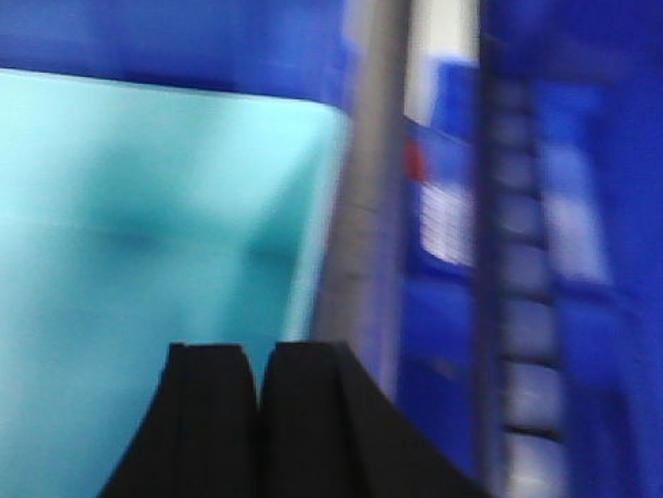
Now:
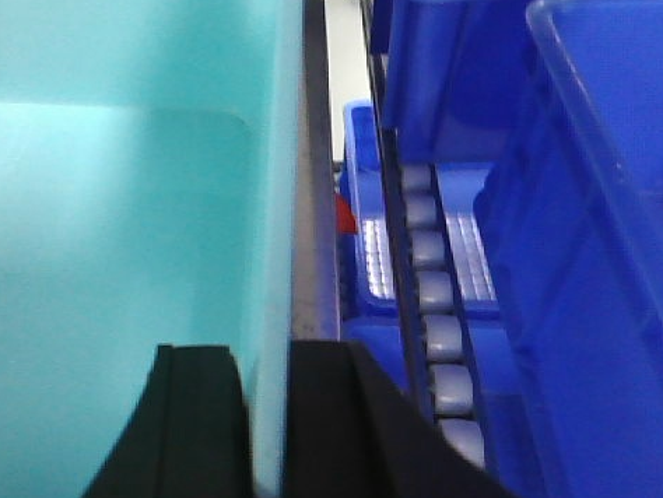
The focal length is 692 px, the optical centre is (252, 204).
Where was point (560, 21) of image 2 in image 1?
out of view
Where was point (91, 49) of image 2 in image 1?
out of view
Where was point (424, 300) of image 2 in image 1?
[501, 230]
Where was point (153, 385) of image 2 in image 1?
on the gripper
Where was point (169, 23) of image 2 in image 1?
out of view
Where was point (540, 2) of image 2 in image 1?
out of view
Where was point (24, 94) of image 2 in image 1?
out of view
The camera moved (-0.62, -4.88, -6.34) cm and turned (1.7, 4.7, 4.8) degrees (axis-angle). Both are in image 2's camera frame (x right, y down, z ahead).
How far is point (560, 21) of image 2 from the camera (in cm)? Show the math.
Match in image 1: out of view, so can't triangulate
Depth by eye ≈ 39.7 cm
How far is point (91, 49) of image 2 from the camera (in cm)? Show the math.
Match in image 1: out of view, so can't triangulate
Depth by eye ≈ 21.7 cm
